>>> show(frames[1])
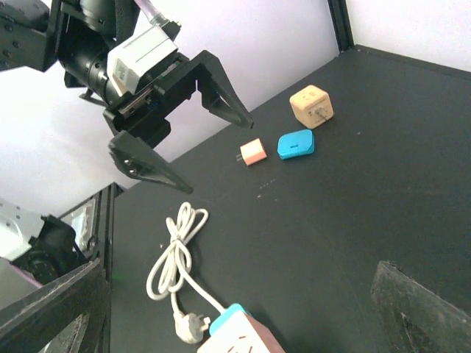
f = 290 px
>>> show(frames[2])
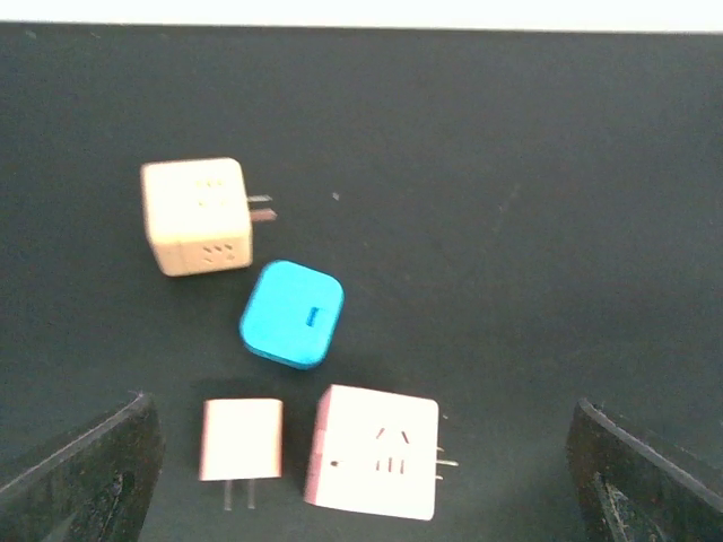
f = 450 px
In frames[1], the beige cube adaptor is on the right.
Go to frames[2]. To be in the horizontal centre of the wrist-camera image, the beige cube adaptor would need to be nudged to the right.
